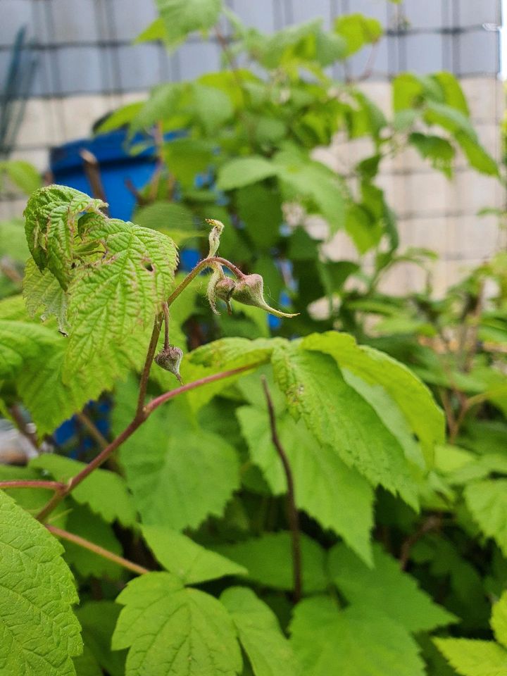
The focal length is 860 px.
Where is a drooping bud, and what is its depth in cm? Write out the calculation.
Position in the image: (255, 294)
Edge pixels: (236, 282), (295, 316)
Apparent size = √((295 − 236)² + (316 − 282)²) = 68 px
Actual size ≈ 2.0 cm
Distance = focal length × actual size ÷ apparent size = 860 × 2.0 ÷ 68 = 25.3 cm
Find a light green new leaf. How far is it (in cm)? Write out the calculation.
Position in the image: (342, 419)
Edge pixels: (276, 348), (415, 505)
Apparent size = √((415 − 276)² + (505 − 348)²) = 210 px
Actual size ≈ 7.3 cm
Distance = focal length × actual size ÷ apparent size = 860 × 7.3 ÷ 210 = 29.9 cm
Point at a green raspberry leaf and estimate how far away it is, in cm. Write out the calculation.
Position in the image: (55, 227)
Edge pixels: (60, 185), (62, 288)
Apparent size = √((62 − 60)² + (288 − 185)²) = 103 px
Actual size ≈ 2.9 cm
Distance = focal length × actual size ÷ apparent size = 860 × 2.9 ÷ 103 = 24.2 cm
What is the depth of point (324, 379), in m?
0.302
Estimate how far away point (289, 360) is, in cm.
30.2
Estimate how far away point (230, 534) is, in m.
0.439
